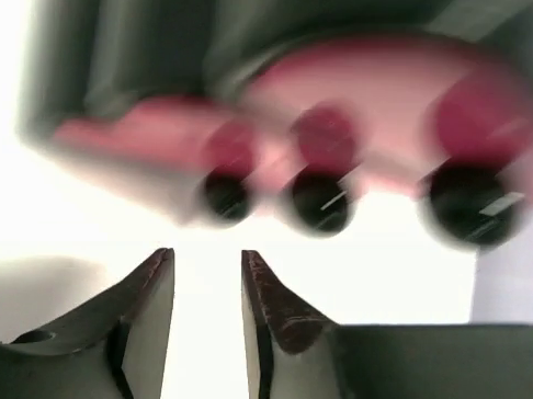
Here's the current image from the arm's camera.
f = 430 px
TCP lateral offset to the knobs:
4.4 centimeters to the right
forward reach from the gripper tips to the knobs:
2.9 centimeters
